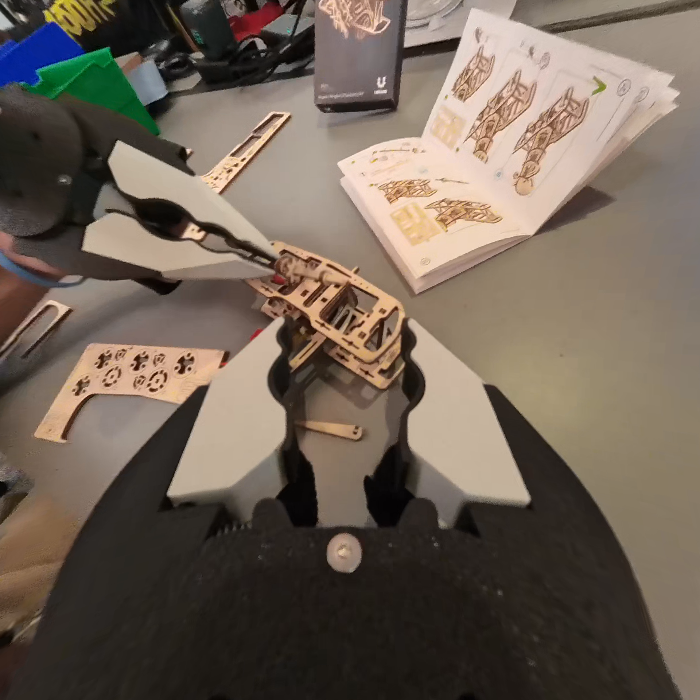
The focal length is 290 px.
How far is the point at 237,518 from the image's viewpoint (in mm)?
65

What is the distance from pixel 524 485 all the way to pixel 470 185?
0.24 metres

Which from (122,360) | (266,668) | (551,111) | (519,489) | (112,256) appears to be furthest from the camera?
(122,360)

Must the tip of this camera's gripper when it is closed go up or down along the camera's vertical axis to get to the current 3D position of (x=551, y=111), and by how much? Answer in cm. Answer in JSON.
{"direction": "up", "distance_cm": 13.8}

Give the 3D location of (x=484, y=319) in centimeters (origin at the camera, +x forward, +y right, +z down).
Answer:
(19.2, 8.8, -2.0)

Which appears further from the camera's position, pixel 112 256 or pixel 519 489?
pixel 112 256

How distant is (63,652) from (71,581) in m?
0.01

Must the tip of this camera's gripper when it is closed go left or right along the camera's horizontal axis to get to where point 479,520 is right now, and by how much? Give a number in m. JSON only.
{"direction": "right", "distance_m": 0.026}

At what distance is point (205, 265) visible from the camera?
17.2 cm

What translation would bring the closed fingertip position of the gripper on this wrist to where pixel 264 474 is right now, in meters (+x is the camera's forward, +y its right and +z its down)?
(-0.085, -0.019, 0.044)

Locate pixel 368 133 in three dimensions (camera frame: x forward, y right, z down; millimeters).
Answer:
(323, 20, -238)

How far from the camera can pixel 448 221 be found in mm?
214

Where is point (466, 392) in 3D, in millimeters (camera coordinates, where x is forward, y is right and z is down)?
(89, 35, 13)

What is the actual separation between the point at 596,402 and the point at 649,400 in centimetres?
2.2

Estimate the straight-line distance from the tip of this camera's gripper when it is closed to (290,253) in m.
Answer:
0.08

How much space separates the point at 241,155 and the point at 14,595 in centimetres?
46.9

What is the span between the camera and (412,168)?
9.94 inches

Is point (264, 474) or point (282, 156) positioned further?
point (282, 156)

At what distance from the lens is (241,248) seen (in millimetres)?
183

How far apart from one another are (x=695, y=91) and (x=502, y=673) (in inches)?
15.26

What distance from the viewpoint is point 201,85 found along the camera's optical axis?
541 millimetres

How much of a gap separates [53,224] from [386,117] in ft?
1.06

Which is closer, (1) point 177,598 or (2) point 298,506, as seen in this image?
(1) point 177,598

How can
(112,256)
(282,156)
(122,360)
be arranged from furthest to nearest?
(282,156), (122,360), (112,256)

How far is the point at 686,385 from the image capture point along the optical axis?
0.480ft

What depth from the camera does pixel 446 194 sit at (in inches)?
9.04

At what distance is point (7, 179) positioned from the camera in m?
0.15
